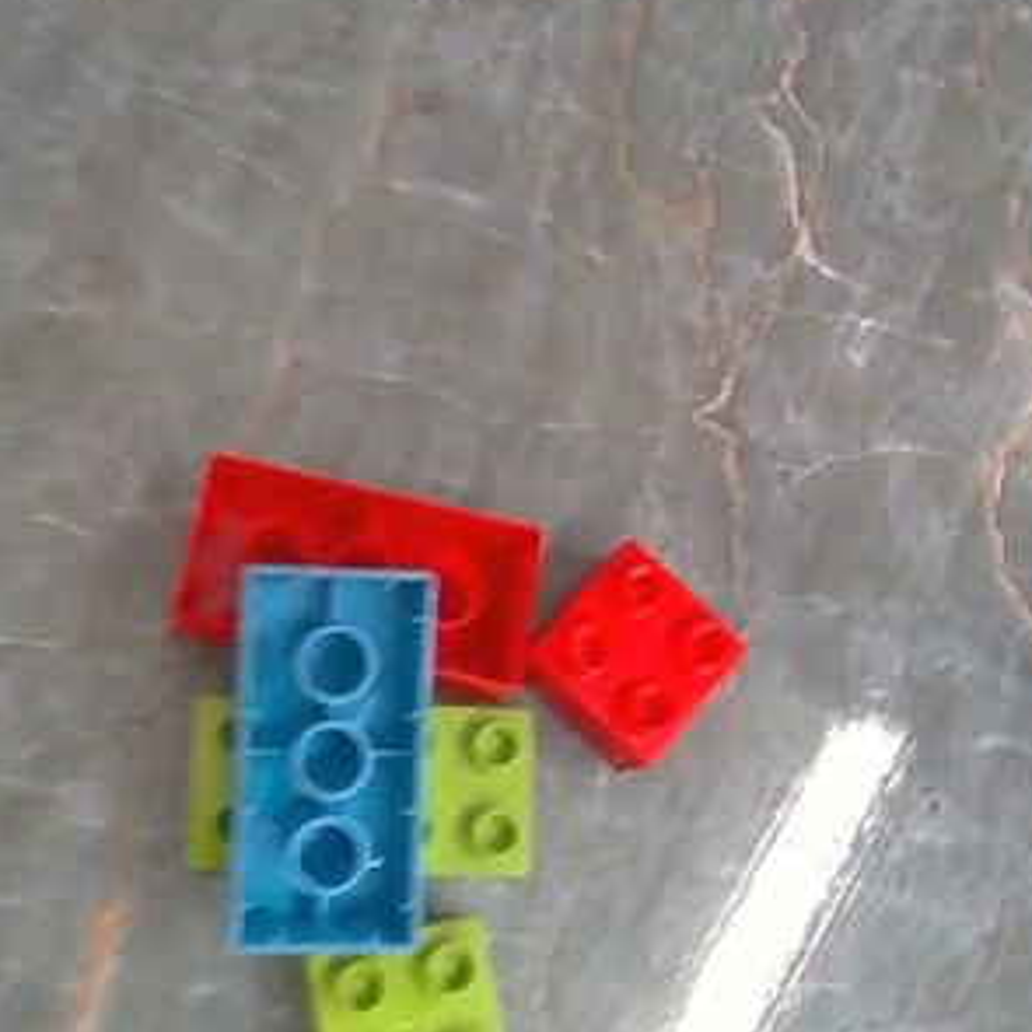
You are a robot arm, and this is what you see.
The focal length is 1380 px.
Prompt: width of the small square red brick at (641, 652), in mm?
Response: About 33 mm across.

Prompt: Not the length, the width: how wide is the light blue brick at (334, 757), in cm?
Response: I'd say 3.2 cm.

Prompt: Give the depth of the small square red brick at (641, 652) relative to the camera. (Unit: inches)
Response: The camera is 10.3 in from the small square red brick at (641, 652).

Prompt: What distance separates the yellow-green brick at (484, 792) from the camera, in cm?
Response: Looks like 25.8 cm.

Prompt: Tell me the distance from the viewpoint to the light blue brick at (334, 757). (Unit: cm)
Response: Looks like 23.3 cm.

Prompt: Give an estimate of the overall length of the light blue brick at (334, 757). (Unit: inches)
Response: It's about 2.5 in long.

